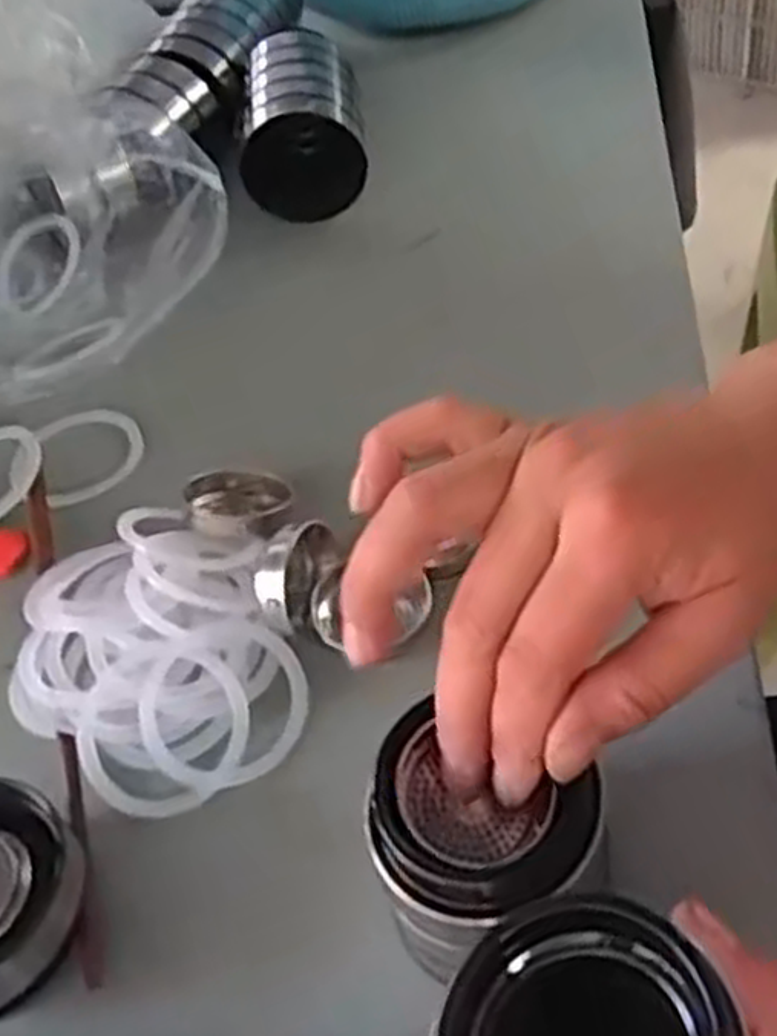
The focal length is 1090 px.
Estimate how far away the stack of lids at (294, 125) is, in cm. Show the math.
Opposite edges: (285, 29), (310, 225)
Real size ≈ 11.5 cm
Size in pixels = √((310 - 285)² + (225 - 29)²) = 198 px
Distance from the camera = focal length × real size / size in pixels = 1090 × 11.5 / 198 = 63.3 cm
